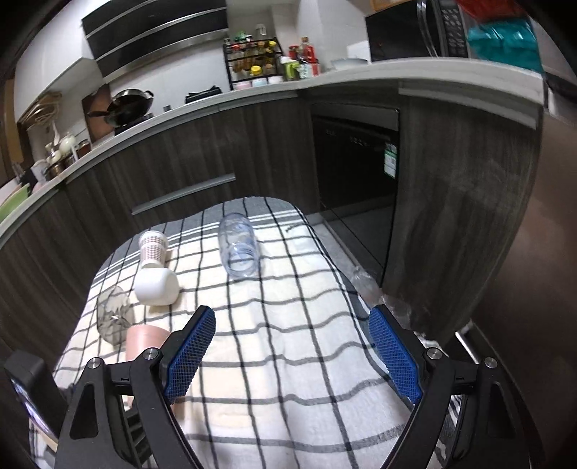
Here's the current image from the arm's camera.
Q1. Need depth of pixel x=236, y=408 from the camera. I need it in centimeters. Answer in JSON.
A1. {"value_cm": 20.1}

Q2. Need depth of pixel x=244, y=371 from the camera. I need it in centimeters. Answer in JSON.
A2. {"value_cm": 24.0}

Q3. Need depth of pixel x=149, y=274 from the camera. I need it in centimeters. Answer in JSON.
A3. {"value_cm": 31.7}

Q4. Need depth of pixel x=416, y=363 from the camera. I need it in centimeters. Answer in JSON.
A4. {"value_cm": 6.4}

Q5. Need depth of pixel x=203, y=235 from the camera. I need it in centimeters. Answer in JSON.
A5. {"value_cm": 50.2}

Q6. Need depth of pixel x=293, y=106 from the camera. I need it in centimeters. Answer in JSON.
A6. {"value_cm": 86.9}

